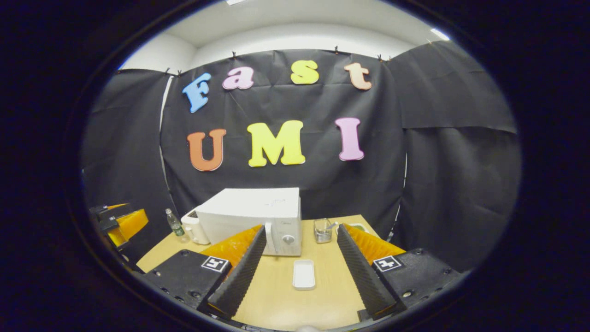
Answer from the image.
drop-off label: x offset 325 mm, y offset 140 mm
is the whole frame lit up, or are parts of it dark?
the middle is well lit, but the edges and corners around the round fisheye view are black.

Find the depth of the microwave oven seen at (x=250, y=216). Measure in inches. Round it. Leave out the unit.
19

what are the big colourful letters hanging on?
a black curtain

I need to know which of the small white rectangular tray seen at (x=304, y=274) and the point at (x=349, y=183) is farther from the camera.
point at (x=349, y=183)

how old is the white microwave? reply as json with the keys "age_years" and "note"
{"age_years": null, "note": "can't tell its age from a photo"}

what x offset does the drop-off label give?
325 mm

